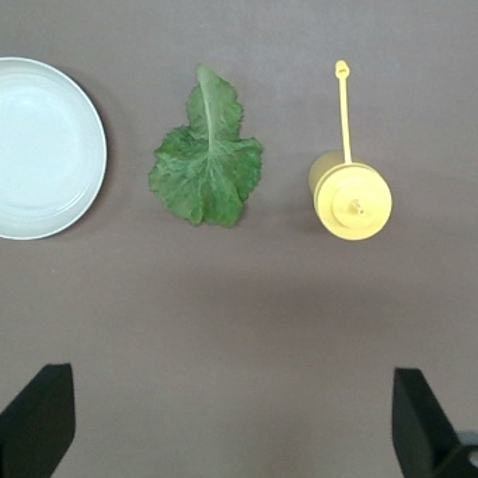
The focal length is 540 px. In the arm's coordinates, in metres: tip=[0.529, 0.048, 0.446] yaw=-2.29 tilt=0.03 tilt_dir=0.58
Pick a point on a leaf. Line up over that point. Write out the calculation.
Leaf: at (206, 171)
Spot straight below the gripper: (272, 194)
Error right in the image ≈ -0.072 m
Error up in the image ≈ 0.027 m
Image right, in the arm's axes = (cos(yaw), sin(yaw)) = (cos(-2.29), sin(-2.29)) = (-0.659, -0.752)
Image up, in the arm's axes = (-sin(yaw), cos(yaw)) = (0.752, -0.659)
Move = error right · image right + error up · image up = -0.072 · (-0.659, -0.752) + 0.027 · (0.752, -0.659) = (0.068, 0.036) m
Goal = tip + move = (0.529, 0.048) + (0.068, 0.036) = (0.597, 0.084) m
Distance to move = √(0.068² + 0.036²) = 0.077 m
Already lined up (within 0.02 m)? 0.077 ≥ 0.02, so no
